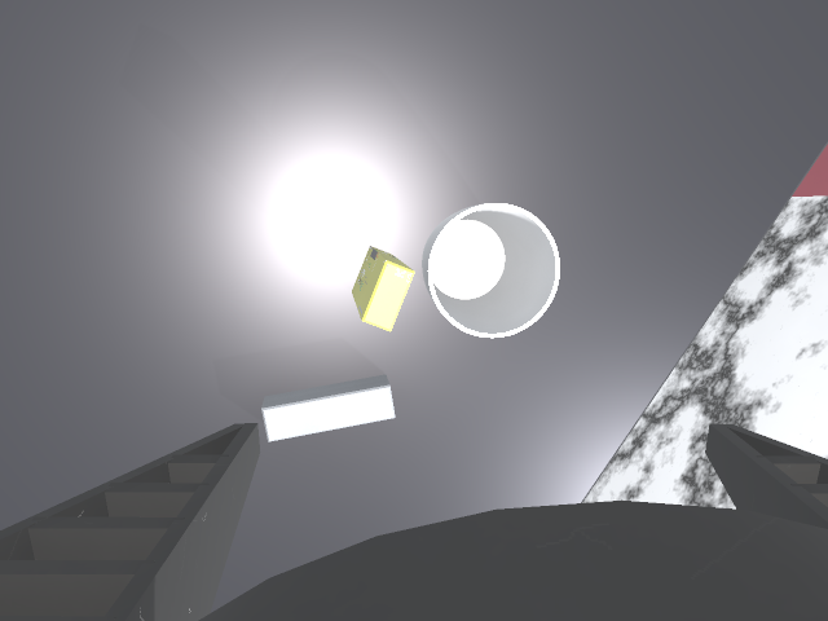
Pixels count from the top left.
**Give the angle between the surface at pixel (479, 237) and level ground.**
About 0 deg

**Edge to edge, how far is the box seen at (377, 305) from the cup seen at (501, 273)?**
About 0.8 cm

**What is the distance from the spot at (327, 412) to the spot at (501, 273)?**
About 10.1 cm

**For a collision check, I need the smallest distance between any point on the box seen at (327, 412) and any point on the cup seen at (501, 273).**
About 4.1 cm

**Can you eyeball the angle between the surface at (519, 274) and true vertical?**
About 8 deg

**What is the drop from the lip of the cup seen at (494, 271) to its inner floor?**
About 5.3 cm

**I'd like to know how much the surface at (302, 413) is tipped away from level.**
About 0 deg

